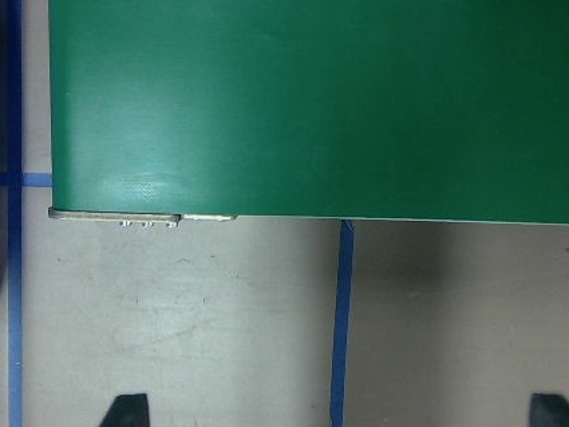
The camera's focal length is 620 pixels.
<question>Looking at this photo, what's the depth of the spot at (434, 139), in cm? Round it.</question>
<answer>around 37 cm</answer>
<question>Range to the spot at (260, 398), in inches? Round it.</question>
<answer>around 19 in</answer>
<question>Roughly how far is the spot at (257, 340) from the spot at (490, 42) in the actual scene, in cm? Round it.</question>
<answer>around 26 cm</answer>
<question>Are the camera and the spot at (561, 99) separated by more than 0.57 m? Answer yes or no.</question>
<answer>no</answer>
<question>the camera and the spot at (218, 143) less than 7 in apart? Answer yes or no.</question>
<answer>no</answer>
